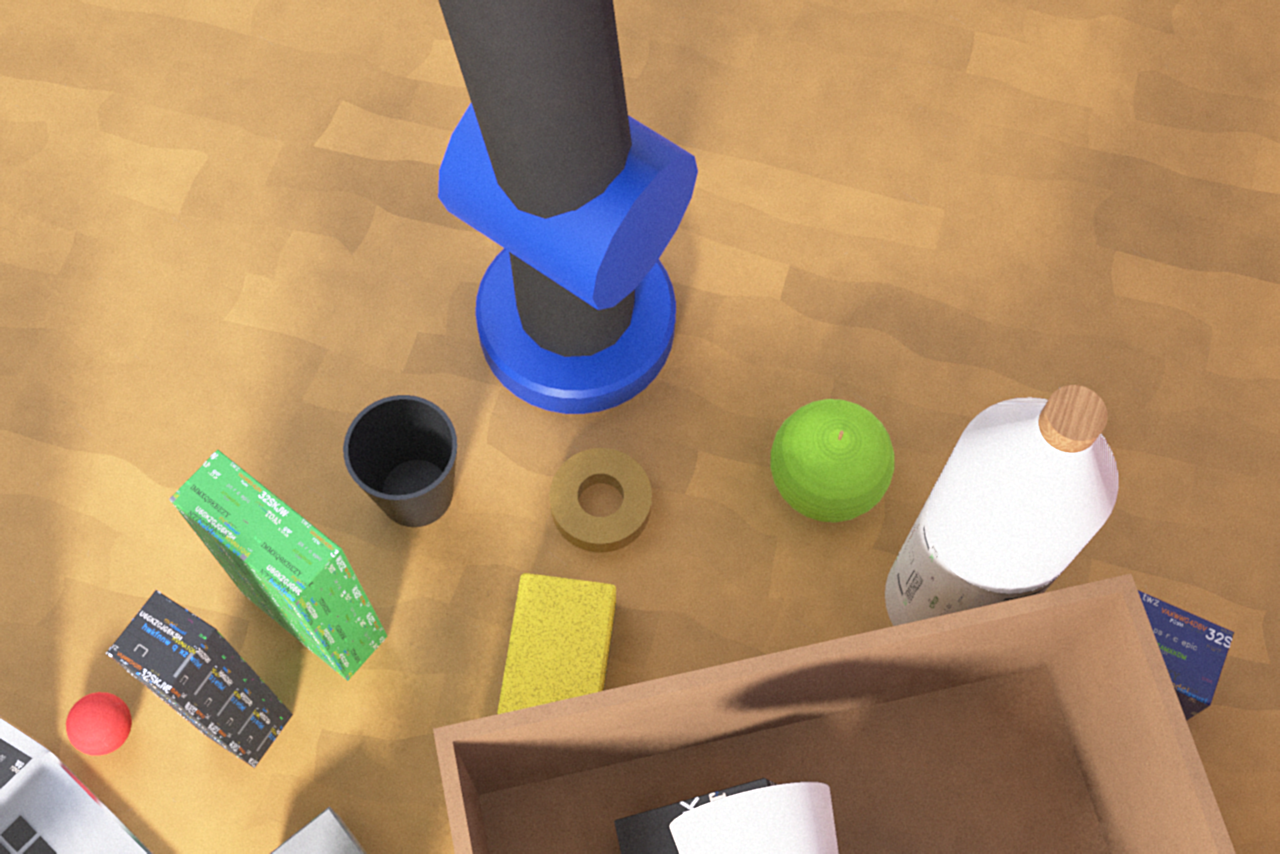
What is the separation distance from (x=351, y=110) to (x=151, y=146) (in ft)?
0.508

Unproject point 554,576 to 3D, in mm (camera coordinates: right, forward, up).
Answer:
(-58, 1027, -102)

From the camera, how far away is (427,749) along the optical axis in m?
0.980

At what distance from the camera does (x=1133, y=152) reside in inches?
46.03

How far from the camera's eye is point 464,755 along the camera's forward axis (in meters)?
0.851

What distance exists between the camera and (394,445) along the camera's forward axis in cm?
103.2

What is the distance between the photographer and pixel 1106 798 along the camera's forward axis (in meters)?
0.941

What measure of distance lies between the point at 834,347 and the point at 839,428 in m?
0.124

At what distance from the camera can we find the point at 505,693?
96.0 centimetres

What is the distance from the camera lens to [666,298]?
1.074 m

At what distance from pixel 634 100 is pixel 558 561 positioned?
383 mm

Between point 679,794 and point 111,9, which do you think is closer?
point 679,794

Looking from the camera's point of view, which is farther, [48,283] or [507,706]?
[48,283]

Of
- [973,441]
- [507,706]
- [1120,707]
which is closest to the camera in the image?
[973,441]

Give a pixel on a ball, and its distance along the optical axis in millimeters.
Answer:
(98, 723), 946 millimeters

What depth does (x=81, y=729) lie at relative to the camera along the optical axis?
0.945m

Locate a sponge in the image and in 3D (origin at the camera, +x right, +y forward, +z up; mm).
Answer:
(557, 641), at (-53, 973, -138)

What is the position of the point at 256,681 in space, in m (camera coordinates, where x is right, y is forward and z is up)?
(-0.227, 0.894, -0.151)

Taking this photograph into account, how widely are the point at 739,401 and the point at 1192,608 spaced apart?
340 millimetres
